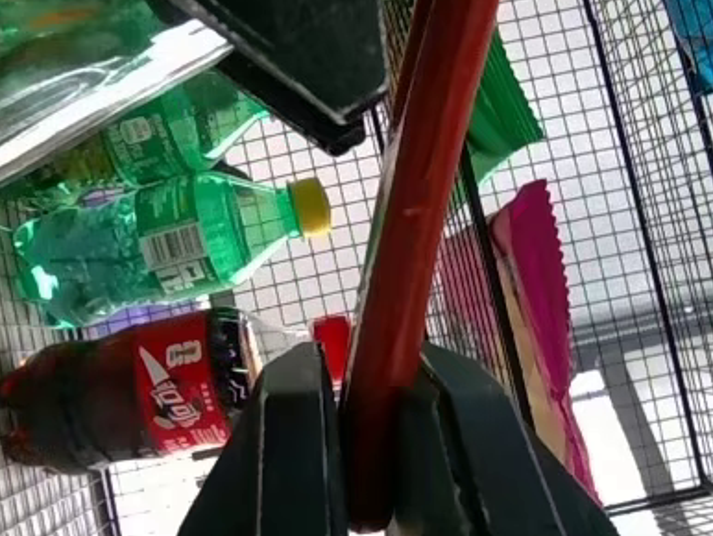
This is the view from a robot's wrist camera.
true width of the bottle at (187, 237):
5.7 centimeters
the bottle at (187, 237) length:
16.1 centimeters
depth reading for the bottle at (187, 237):
35.4 centimeters
